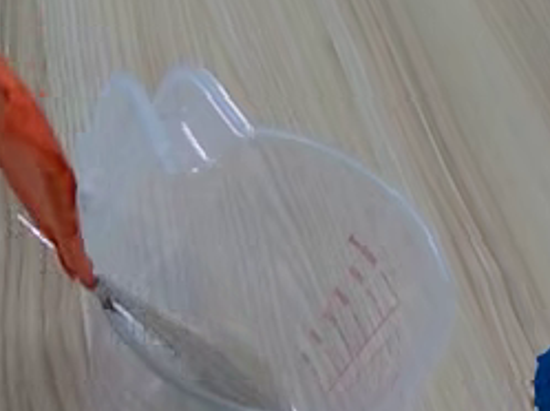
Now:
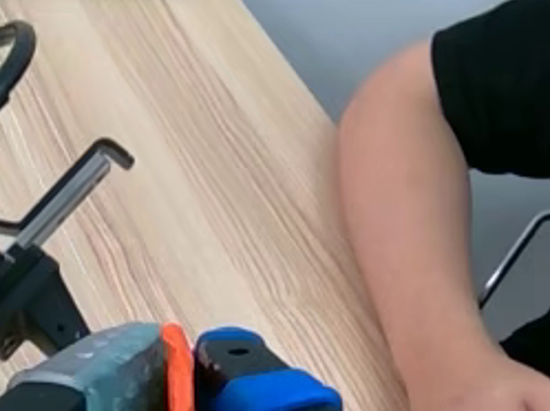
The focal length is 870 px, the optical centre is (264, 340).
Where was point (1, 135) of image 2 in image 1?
[338, 72]
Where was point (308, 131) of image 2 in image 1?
out of view
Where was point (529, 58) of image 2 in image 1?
out of view
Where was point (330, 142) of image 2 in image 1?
out of view
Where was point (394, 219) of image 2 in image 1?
out of view
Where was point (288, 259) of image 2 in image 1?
out of view
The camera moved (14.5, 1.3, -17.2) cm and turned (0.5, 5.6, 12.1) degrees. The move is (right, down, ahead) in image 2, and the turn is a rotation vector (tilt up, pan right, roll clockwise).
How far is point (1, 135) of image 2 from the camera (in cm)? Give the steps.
Same point in image 1: (338, 72)
Lens distortion: small
With the camera's turn undone = (338, 72) rotated by (-0.5, -5.6, -12.1) degrees = (197, 80)
Parallax in x = 197 − 1 = 196 px
Pixels from centre = 197 − 264 = -67 px
Depth = (focal length × move right − pixels from centre × move ahead) ÷ parallax = (870 × 14.5 − (-67) × (-17.2)) ÷ 196 = (12615 − 1152.4) ÷ 196 = 11462.6 ÷ 196 = 58.5 cm
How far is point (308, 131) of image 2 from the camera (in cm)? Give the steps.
Same point in image 1: out of view, so can't triangulate
Depth ≈ 67.6 cm
